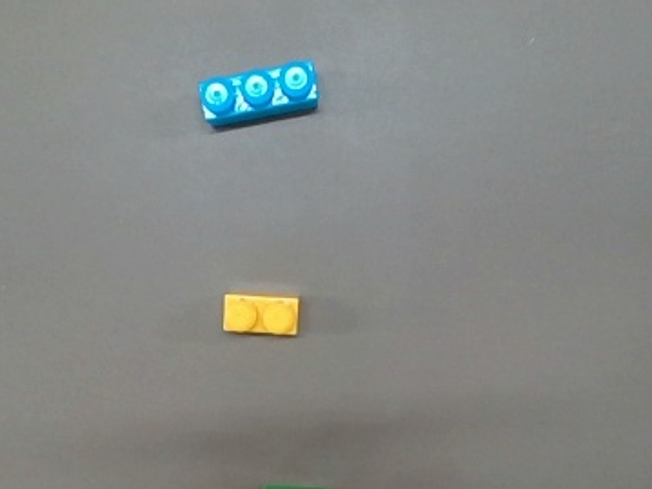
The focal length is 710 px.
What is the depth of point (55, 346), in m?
0.64
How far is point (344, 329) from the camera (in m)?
0.63
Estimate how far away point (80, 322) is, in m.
0.64
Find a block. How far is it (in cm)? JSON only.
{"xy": [282, 89], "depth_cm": 56.7}
